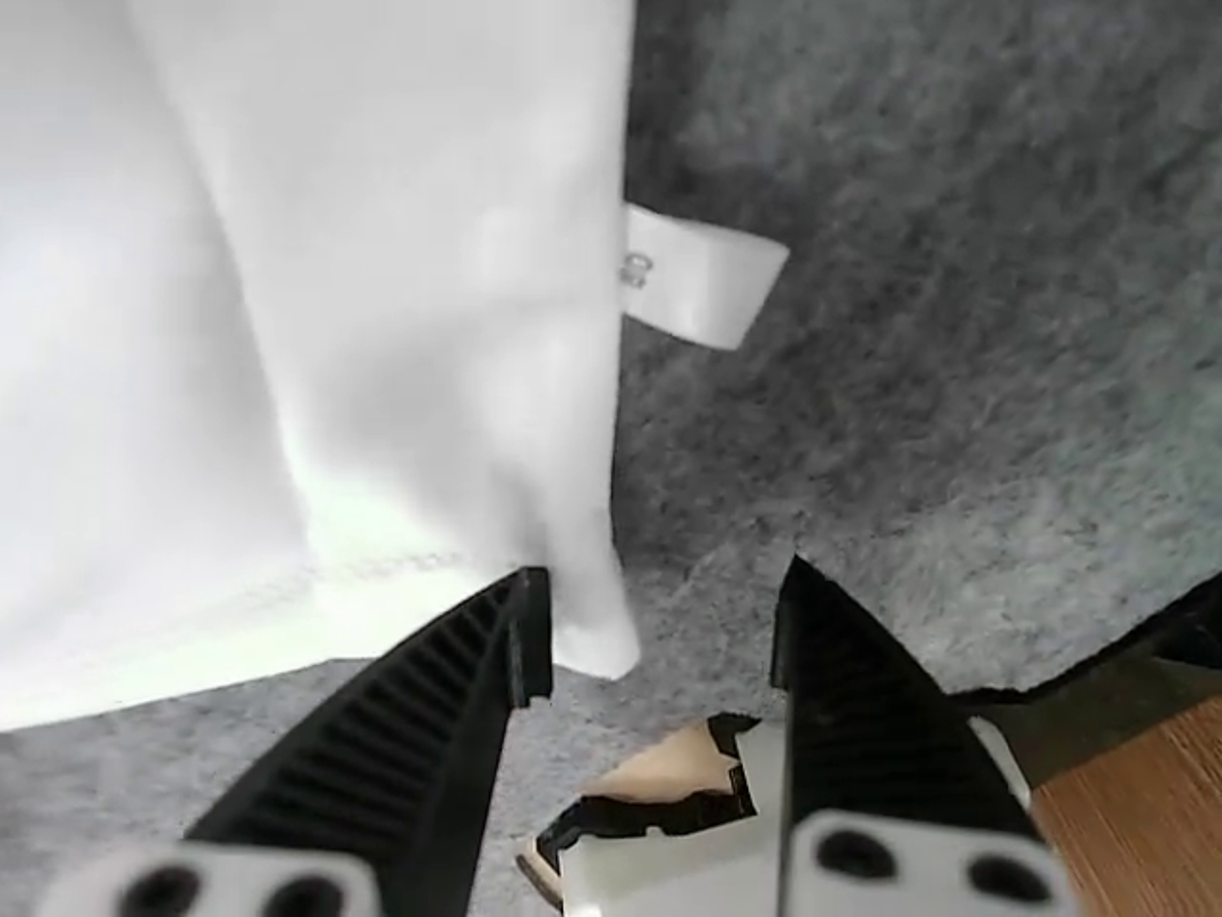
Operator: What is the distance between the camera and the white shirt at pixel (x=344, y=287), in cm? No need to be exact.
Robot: around 10 cm
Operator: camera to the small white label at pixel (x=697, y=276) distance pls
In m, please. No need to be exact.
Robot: around 0.11 m
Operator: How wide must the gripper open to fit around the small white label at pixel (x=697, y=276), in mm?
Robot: around 19 mm
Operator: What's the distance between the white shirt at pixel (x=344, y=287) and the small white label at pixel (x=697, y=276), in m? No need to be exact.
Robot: around 0.04 m
